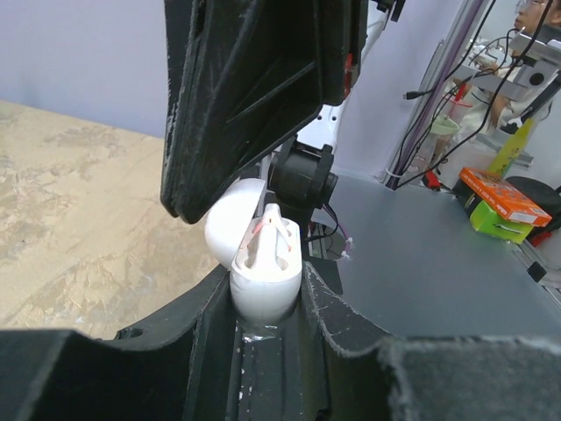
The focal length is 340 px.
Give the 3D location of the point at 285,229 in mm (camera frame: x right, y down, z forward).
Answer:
(0, 6, 130)

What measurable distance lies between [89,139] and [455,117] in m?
0.802

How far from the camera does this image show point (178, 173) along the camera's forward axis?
0.392 ft

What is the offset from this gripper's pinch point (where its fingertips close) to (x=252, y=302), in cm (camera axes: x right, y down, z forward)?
(-0.2, 0.3, -4.1)

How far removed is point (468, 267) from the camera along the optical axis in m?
0.584

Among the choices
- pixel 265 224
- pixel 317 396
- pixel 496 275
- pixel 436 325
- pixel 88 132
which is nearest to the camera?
pixel 317 396

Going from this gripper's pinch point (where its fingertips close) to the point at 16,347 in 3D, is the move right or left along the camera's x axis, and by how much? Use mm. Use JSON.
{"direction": "left", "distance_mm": 17}

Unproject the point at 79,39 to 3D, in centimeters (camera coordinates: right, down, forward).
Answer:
(-38.5, -32.4, 62.8)

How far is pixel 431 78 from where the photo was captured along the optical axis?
0.657 metres

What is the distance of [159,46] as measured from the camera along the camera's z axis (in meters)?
0.634

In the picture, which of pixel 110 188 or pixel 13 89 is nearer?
pixel 110 188

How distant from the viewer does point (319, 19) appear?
0.410 feet

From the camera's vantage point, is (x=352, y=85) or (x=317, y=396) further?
(x=352, y=85)

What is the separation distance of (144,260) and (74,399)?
16.19 inches

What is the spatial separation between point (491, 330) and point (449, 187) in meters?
0.461

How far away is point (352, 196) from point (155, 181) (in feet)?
1.222

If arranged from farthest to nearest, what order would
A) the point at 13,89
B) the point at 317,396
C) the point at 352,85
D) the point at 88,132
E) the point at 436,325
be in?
1. the point at 13,89
2. the point at 88,132
3. the point at 436,325
4. the point at 352,85
5. the point at 317,396

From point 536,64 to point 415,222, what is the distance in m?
0.377

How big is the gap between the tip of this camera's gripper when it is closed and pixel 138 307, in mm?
268

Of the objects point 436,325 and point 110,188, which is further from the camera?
point 110,188

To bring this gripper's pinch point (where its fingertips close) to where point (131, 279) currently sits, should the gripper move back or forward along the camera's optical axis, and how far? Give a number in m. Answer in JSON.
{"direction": "forward", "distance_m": 0.238}

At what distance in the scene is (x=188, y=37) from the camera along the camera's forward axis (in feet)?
0.362

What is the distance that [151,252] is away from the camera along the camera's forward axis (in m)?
0.429

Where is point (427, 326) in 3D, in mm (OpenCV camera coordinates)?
(183, 147, 441)

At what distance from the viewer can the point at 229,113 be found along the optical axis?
12.2 centimetres

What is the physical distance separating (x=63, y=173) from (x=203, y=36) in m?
0.511

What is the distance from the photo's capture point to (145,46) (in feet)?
2.083
